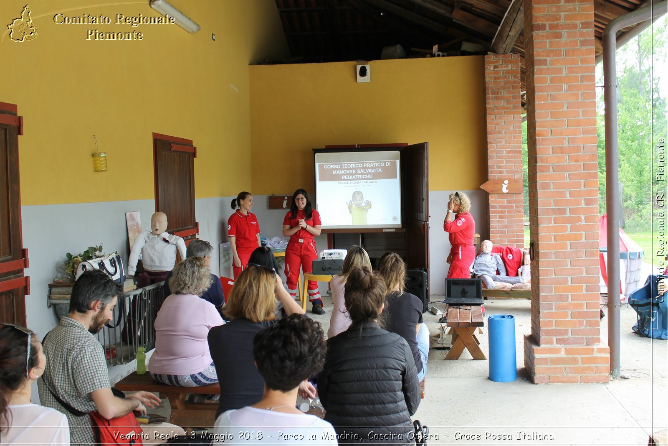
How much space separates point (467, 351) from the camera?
5.59m

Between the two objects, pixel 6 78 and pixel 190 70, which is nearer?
pixel 6 78

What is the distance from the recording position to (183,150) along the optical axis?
642 cm

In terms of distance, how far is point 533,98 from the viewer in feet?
14.7

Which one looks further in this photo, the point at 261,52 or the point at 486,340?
the point at 261,52

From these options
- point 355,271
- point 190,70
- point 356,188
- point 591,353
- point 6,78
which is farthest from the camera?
point 356,188

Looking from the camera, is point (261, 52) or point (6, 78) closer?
point (6, 78)

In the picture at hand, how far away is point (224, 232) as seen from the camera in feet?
26.0

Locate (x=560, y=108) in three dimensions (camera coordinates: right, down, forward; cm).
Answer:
(182, -91, 444)

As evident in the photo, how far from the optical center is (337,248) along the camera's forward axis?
8898mm

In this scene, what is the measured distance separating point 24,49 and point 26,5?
30 cm

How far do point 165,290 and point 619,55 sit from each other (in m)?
4.48

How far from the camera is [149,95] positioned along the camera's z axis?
5633 mm

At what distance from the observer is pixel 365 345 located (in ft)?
7.55

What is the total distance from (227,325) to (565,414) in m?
2.60

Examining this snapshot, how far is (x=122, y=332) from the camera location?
15.7 ft

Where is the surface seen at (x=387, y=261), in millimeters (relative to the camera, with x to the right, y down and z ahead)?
(356, 258, 3684)

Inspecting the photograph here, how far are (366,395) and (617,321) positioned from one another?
3162mm

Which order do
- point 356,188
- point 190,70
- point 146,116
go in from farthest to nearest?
point 356,188, point 190,70, point 146,116

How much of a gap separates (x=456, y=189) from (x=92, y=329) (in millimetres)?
6967

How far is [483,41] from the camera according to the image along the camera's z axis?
360 inches

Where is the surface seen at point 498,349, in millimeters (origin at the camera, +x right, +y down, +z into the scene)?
(1350, 1040, 4559)

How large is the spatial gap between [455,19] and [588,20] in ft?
13.0
